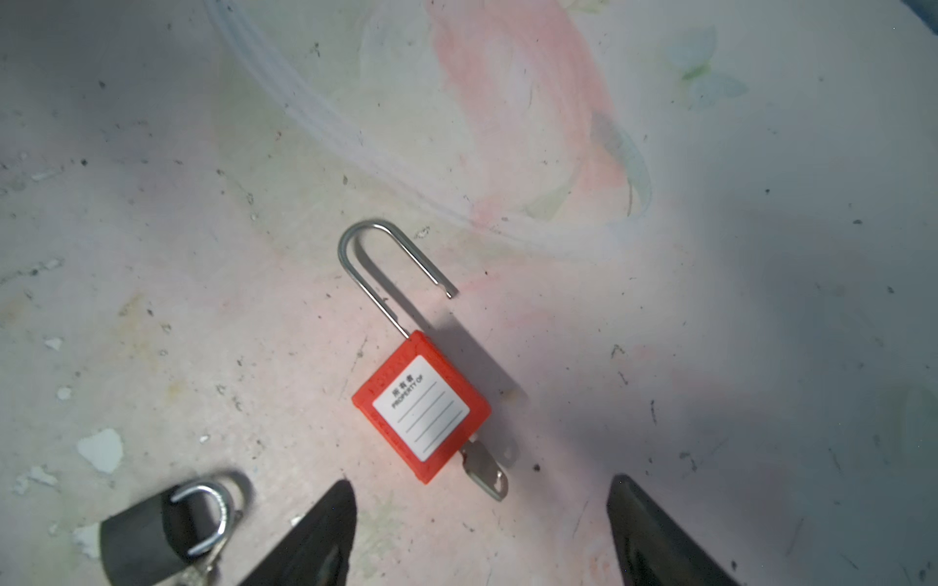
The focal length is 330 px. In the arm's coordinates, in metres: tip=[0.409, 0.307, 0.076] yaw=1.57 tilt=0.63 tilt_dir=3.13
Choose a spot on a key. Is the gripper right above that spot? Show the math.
Key: at (485, 474)
Going straight down, the gripper lands at: (472, 446)
Offset right in the image ~ 0.006 m
Offset up in the image ~ -0.012 m
Image right, in the arm's axes = (cos(yaw), sin(yaw)) = (cos(1.57), sin(1.57)) = (0.001, 1.000)
Image up, in the arm's axes = (-sin(yaw), cos(yaw)) = (-1.000, 0.001)
Move = offset right * image right + offset up * image up = 0.006 * (0.001, 1.000) + (-0.012) * (-1.000, 0.001) = (0.012, 0.006) m
Target = tip + move = (0.409, 0.307) + (0.012, 0.006) = (0.421, 0.313) m
Distance to move = sqrt(0.012**2 + 0.006**2) = 0.013 m
Lined up (within 0.02 m)? 0.013 < 0.02, so yes
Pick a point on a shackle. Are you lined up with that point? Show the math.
Shackle: at (386, 269)
Going straight down, the gripper lands at: (472, 446)
Offset right in the image ~ -0.042 m
Offset up in the image ~ 0.078 m
Image right, in the arm's axes = (cos(yaw), sin(yaw)) = (cos(1.57), sin(1.57)) = (0.001, 1.000)
Image up, in the arm's axes = (-sin(yaw), cos(yaw)) = (-1.000, 0.001)
Move = offset right * image right + offset up * image up = -0.042 * (0.001, 1.000) + 0.078 * (-1.000, 0.001) = (-0.078, -0.042) m
Target = tip + move = (0.409, 0.307) + (-0.078, -0.042) = (0.331, 0.265) m
Distance to move = sqrt((-0.078)**2 + (-0.042)**2) = 0.089 m
Lined up (within 0.02 m)? 0.089 >= 0.02, so no
